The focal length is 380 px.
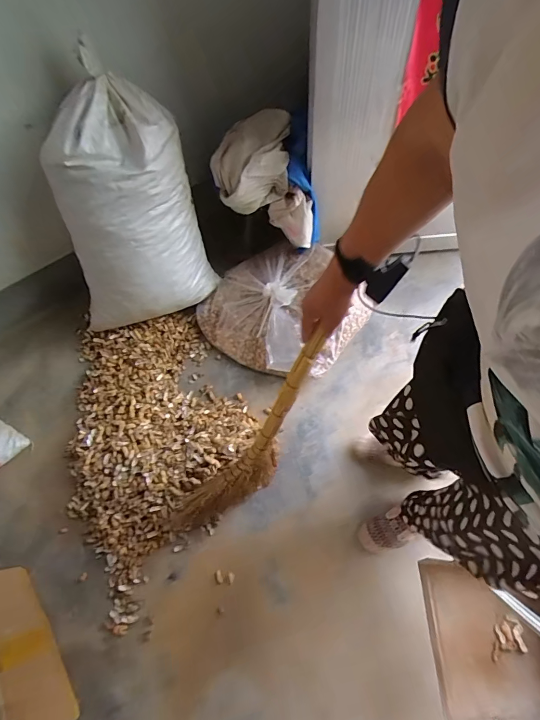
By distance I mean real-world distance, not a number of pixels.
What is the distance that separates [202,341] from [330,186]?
0.70m

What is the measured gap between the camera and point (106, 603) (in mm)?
1098

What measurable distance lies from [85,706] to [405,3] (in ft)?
6.06

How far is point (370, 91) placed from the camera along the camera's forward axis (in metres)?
0.99

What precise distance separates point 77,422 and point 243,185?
98.3cm

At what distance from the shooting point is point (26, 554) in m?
1.22

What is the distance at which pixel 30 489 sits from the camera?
4.320 ft

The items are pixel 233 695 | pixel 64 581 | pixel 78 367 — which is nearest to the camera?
pixel 233 695

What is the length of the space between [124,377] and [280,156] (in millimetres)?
906

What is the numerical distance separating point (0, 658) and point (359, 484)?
0.95m

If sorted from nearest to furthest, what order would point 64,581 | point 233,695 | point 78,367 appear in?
point 233,695 < point 64,581 < point 78,367

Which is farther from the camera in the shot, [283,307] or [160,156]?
[283,307]

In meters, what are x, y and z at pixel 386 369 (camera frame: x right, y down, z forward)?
(0.410, 0.033, 1.344)

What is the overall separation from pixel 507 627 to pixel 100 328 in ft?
4.85

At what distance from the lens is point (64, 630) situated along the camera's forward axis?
105.5 cm

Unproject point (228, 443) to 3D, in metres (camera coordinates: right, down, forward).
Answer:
(-0.128, 0.257, 1.170)

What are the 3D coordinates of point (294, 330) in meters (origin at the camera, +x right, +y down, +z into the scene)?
(0.082, -0.098, 1.266)

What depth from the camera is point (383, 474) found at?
3.719ft

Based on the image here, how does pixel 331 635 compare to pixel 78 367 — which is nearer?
pixel 331 635

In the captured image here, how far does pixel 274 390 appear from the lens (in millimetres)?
1362

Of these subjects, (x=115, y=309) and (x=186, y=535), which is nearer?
(x=186, y=535)

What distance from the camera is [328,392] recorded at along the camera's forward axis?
52.69 inches

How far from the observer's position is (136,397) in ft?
4.29
